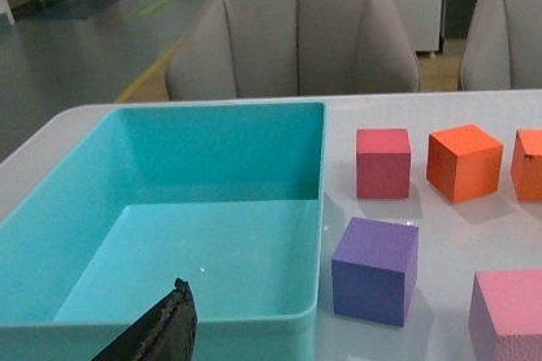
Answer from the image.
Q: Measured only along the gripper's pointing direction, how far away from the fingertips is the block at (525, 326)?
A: I'd say 16.5 centimetres.
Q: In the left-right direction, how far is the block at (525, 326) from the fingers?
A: I'd say 11.0 centimetres right.
